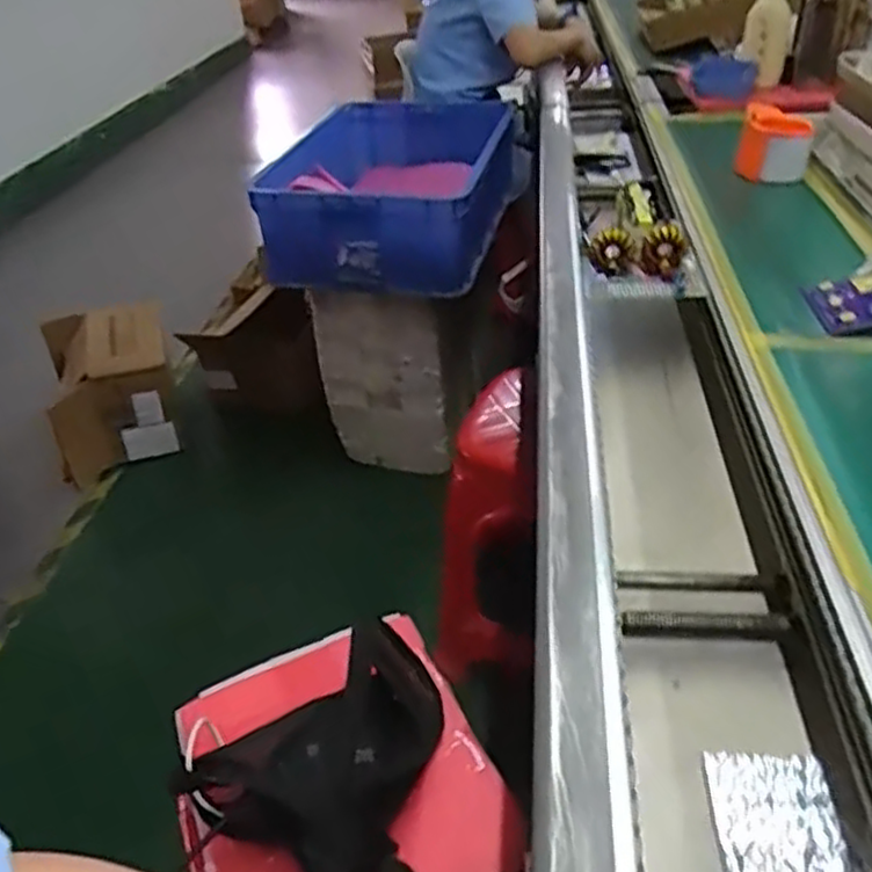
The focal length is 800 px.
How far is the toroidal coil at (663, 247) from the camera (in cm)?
88.7
